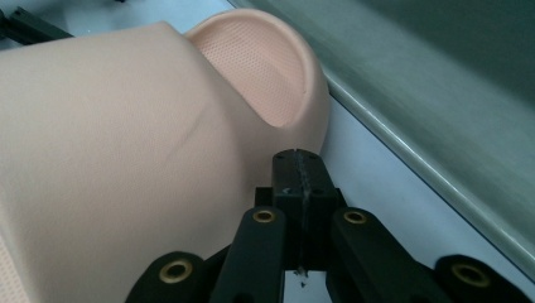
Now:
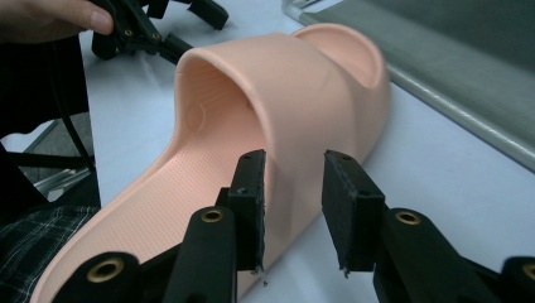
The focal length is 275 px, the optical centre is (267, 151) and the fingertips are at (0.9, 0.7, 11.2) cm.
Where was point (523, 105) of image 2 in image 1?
[473, 129]
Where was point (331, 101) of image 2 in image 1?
[191, 170]
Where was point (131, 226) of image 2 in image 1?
out of view
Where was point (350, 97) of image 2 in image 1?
[232, 154]
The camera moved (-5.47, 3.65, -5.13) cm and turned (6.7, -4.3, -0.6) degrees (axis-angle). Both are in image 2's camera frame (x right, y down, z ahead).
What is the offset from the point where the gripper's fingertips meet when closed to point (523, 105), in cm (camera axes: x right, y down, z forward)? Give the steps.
Same point in image 1: (473, 129)
Lens distortion: small
Corrected for the turn = (473, 129) rotated by (-6.7, 4.3, 0.6) degrees = (507, 163)
Disparity in y = 163 - 105 = 58 px
Pixels from centre = 163 - 151 = 12 px
Depth = (focal length * move down - pixels from centre * move ahead) / disparity = (275 * 3.65 - 12 * (-5.13)) / 58 = (1003.75 - (-61.56)) / 58 = 1065.31 / 58 = 18.4 cm
Right of the camera: about 17.3 cm
Down from the camera: about -3.1 cm
Offset = (right, down, depth) - fingertips = (17.3, -3.1, 18.4) - (0.9, 0.7, 11.2) = (16.4, -3.8, 7.2) cm
Between the fingers? no
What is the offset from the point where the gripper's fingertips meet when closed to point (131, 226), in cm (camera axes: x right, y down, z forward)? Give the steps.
Same point in image 1: out of view, so can't triangulate
Estimated depth: about 16.2 cm
Right of the camera = (x - centre x) * depth / focal length = (131 - 267) * 16.2 / 275 = -8.0 cm
Down from the camera = (y - centre y) * depth / focal length = (226 - 151) * 16.2 / 275 = 4.4 cm
Offset = (right, down, depth) - fingertips = (-8.0, 4.4, 16.2) - (0.9, 0.7, 11.2) = (-8.9, 3.7, 5.0) cm
Between the fingers? no
